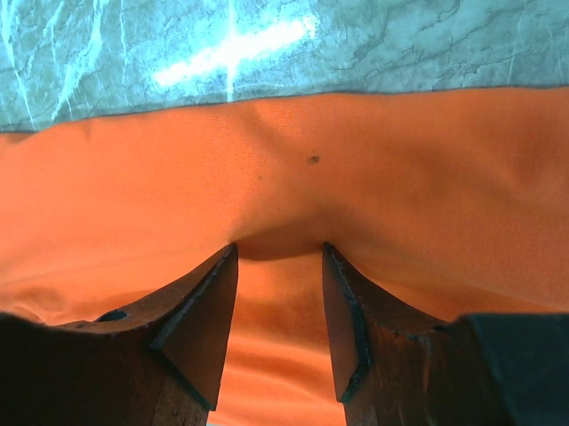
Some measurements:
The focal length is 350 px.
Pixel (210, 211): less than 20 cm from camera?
yes
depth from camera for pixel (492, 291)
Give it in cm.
13.1 cm
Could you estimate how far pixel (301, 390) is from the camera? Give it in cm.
17.1 cm
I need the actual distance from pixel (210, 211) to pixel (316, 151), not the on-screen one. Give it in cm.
5.2 cm
